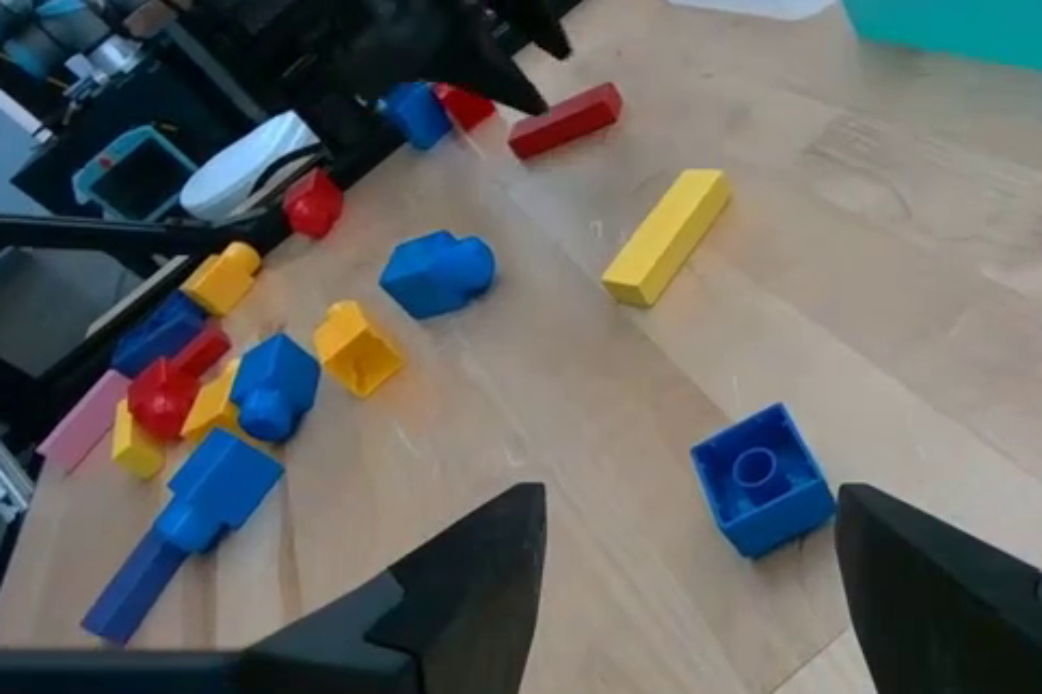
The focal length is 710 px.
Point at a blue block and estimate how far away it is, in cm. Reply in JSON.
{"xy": [766, 489], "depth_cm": 20.0}
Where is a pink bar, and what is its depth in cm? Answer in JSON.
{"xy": [85, 426], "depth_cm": 51.3}
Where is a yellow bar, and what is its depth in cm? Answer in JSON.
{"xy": [647, 264], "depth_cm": 30.1}
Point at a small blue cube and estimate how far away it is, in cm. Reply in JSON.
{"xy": [411, 107], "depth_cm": 54.6}
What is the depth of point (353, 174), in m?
0.596
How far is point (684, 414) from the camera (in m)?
0.259
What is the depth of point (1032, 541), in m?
0.176
